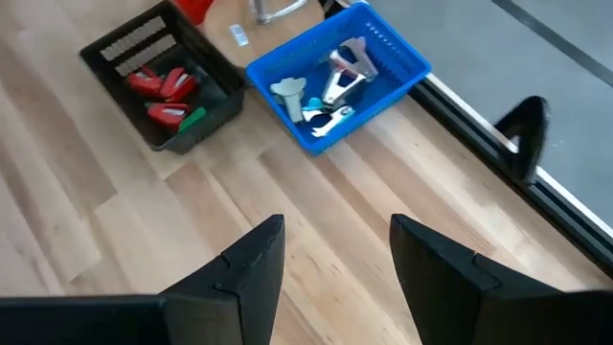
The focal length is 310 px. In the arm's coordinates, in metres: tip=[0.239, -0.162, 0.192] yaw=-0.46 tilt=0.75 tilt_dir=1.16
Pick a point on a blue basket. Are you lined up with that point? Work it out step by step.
Blue basket: at (384, 72)
Where the gripper would land if lowered straight down: (331, 272)
Offset right in the image ≈ 0.065 m
Offset up in the image ≈ 0.218 m
Image right, in the arm's axes = (cos(yaw), sin(yaw)) = (cos(-0.46), sin(-0.46)) = (0.896, -0.444)
Image up, in the arm's axes = (-sin(yaw), cos(yaw)) = (0.444, 0.896)
Move = offset right · image right + offset up · image up = 0.065 · (0.896, -0.444) + 0.218 · (0.444, 0.896) = (0.155, 0.166) m
Goal = tip + move = (0.239, -0.162) + (0.155, 0.166) = (0.394, 0.004) m
Distance to move = √(0.155² + 0.166²) = 0.227 m
Lined up (within 0.02 m)? 0.227 ≥ 0.02, so no
